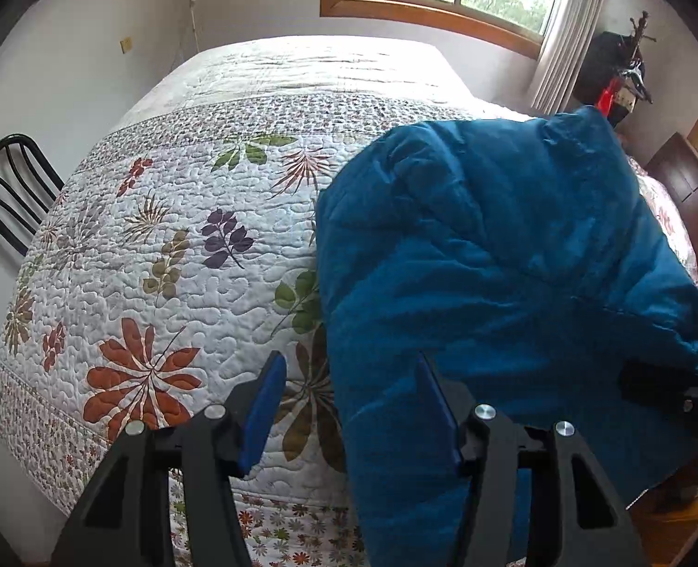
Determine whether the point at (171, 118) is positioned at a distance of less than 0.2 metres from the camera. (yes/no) No
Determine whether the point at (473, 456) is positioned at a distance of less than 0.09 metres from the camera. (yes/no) Yes
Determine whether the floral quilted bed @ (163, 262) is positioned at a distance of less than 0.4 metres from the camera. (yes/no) Yes
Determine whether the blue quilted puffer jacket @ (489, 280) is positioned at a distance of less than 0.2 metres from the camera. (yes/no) Yes
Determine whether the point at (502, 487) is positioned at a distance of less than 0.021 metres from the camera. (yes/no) No
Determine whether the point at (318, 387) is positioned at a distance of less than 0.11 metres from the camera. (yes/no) No
